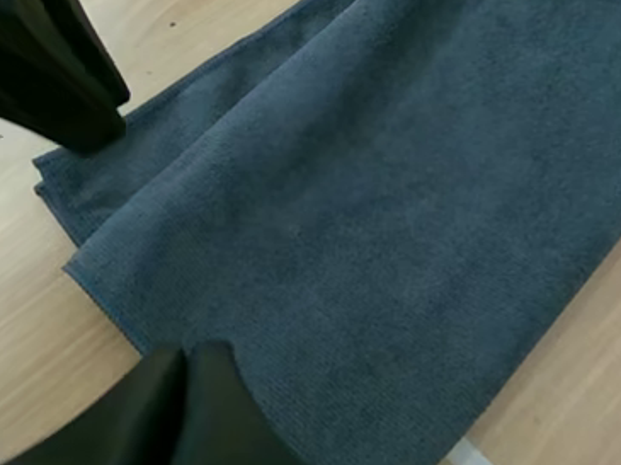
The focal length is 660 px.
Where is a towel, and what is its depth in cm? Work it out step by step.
Pixel: (370, 201)
Edges: (245, 39), (571, 296)
Span in pixels = √((571 - 245)² + (296 - 39)²) = 415 px
True span ≈ 21.7 cm
Depth = focal length × true span / span in pixels = 660 × 21.7 / 415 = 34.5 cm
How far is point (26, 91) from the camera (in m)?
0.22
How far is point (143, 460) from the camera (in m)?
0.08
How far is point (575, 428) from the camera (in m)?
0.28
